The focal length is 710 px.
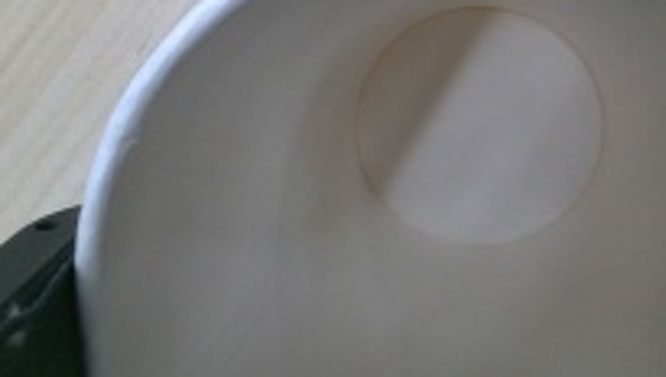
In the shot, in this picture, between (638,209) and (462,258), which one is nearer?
(638,209)

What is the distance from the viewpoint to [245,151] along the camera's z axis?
9.6 cm

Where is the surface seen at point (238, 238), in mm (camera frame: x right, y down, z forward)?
(-13, 7, 100)

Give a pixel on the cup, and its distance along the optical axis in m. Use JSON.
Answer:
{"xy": [492, 268], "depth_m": 0.157}

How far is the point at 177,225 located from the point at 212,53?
0.079 ft

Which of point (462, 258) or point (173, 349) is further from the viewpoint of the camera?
point (462, 258)

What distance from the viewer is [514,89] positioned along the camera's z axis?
164mm

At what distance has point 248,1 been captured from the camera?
0.217ft

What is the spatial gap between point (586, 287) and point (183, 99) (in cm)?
8.2

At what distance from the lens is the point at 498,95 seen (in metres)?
0.165

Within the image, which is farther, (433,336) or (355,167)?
(355,167)

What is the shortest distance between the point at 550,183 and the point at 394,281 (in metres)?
0.049

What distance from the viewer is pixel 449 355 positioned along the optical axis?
121mm

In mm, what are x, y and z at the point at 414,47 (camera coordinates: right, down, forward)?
(19, -33, 165)

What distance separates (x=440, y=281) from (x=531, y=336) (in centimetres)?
3.3

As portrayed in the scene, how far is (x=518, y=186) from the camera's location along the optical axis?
168 mm

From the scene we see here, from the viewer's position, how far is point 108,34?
0.192 m

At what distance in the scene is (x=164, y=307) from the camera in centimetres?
8.5
